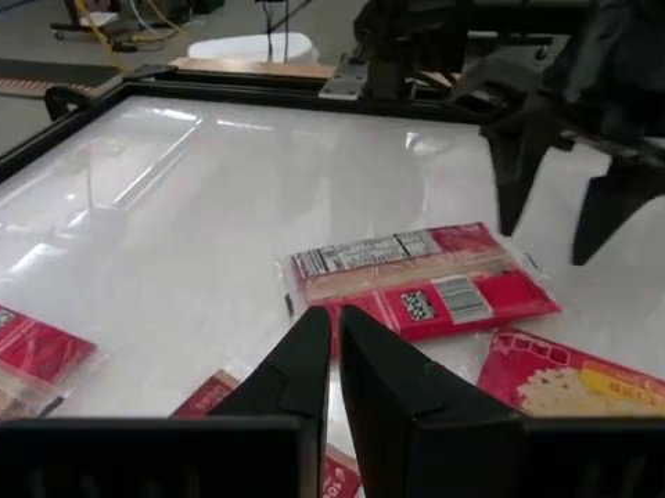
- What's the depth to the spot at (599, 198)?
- 32.1cm
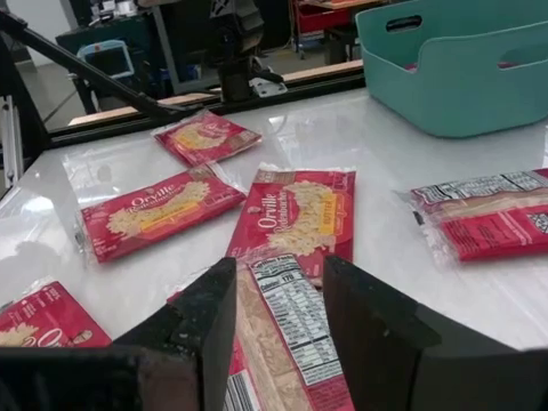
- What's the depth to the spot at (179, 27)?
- 254.8cm
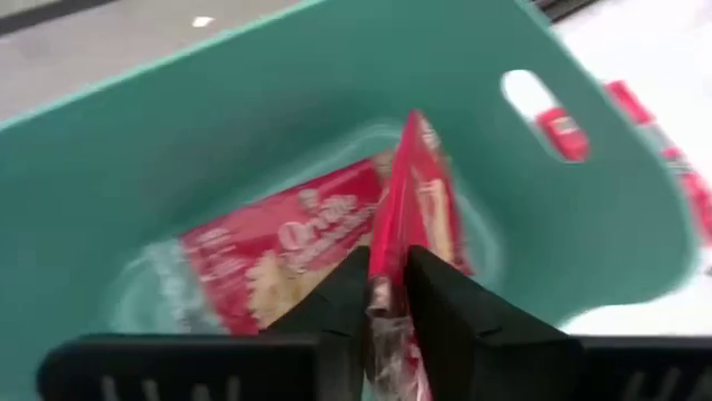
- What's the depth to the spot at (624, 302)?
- 16.2cm
